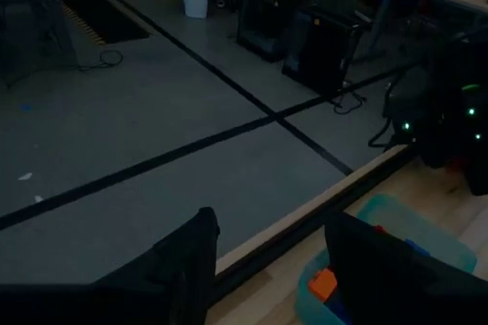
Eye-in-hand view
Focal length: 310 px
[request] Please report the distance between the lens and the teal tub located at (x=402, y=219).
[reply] 38.4 centimetres
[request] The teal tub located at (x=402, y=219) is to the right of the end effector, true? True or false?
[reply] true
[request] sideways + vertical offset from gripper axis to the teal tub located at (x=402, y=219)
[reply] right 18.3 centimetres; down 13.2 centimetres
